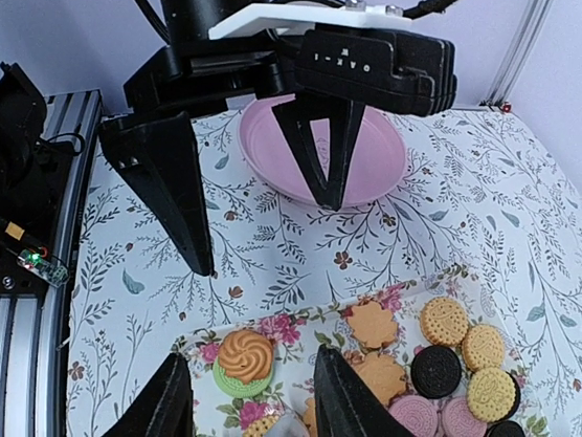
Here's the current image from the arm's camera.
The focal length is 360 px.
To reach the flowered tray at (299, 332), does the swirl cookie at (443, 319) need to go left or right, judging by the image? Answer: left
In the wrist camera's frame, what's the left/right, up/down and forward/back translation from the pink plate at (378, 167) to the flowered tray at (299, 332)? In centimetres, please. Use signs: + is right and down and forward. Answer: (-10.8, 13.9, -12.4)
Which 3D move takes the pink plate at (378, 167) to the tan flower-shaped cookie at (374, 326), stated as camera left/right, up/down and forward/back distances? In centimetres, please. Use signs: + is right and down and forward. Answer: (-4.9, 13.3, -13.4)
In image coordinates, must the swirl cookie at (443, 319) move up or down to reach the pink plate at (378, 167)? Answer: up
